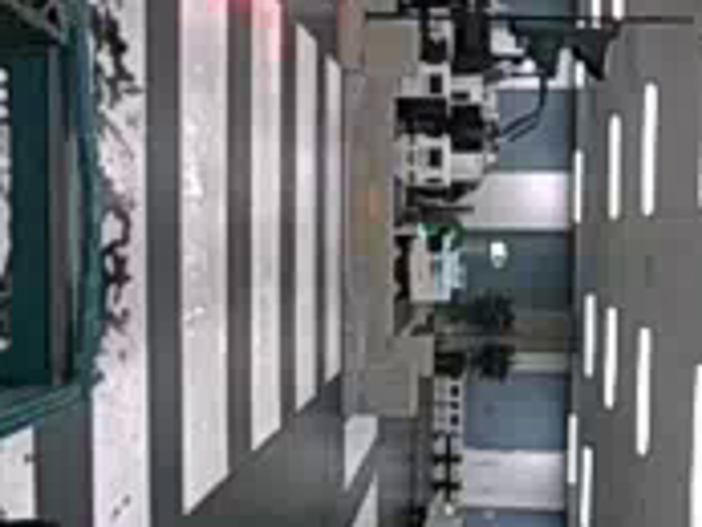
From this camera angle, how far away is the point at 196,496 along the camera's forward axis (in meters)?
3.400

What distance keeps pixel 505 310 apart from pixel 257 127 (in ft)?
34.592

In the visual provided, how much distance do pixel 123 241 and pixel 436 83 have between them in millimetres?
6965

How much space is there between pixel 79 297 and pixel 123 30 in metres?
2.430

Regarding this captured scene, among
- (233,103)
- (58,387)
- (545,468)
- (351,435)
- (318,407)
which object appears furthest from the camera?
(545,468)

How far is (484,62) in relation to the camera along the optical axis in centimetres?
1008.7

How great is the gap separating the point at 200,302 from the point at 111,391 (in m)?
0.846

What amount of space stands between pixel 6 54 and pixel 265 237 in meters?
3.979

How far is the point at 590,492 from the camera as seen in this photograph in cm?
1179.3

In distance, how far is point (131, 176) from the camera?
2.772 m

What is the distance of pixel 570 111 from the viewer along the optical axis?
1442.5 centimetres

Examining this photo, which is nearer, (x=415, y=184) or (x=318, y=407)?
(x=318, y=407)

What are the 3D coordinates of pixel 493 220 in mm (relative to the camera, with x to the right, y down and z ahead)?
(2377, -704, 14624)

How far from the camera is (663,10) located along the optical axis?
7.822m

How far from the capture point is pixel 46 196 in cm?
44.9

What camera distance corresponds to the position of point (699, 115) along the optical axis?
659.6cm

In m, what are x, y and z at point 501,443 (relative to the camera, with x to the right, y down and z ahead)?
(2.474, 2.971, 14.308)

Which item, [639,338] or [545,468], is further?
[545,468]

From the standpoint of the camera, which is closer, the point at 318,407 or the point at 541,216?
the point at 318,407

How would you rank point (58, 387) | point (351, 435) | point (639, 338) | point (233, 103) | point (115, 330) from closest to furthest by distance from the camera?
point (58, 387) < point (115, 330) < point (233, 103) < point (351, 435) < point (639, 338)

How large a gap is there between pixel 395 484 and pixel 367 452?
9.711 ft

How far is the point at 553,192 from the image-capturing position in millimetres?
14449

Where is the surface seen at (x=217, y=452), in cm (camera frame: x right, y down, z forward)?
(-55.1, 78.6, 366.3)
